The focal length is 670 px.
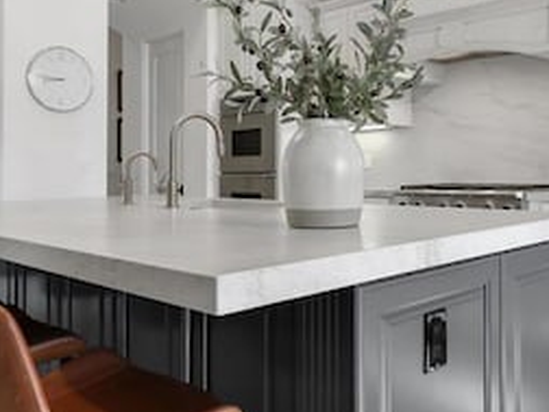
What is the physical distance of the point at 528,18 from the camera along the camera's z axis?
369 centimetres

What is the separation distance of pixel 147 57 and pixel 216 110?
1.47 metres

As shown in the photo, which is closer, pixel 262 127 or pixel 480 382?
pixel 480 382

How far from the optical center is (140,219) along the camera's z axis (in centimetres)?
204

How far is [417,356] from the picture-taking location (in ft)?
4.45

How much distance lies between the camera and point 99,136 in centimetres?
512

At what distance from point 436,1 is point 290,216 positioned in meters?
3.04

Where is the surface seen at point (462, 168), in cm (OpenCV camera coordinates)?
(134, -27, 467)

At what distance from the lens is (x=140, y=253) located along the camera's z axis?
119 cm

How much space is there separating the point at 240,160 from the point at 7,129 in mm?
1942

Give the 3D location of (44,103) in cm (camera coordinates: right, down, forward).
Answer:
(-163, -74, 477)

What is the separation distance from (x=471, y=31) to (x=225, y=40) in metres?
2.69

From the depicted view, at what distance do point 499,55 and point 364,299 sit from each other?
12.0 ft

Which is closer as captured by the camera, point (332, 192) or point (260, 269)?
point (260, 269)

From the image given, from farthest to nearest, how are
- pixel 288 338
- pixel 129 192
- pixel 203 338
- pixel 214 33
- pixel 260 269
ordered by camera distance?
pixel 214 33 → pixel 129 192 → pixel 203 338 → pixel 288 338 → pixel 260 269

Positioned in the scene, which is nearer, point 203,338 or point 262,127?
point 203,338

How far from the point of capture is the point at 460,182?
4.68 metres

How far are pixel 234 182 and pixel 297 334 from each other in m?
4.61

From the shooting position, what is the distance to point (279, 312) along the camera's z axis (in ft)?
4.41

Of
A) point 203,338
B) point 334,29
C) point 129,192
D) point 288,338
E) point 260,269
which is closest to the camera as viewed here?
point 260,269

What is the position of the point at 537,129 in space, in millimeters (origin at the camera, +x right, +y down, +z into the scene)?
(1705, -499, 4242)

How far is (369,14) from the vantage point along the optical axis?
15.4 feet

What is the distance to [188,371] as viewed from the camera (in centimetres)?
163
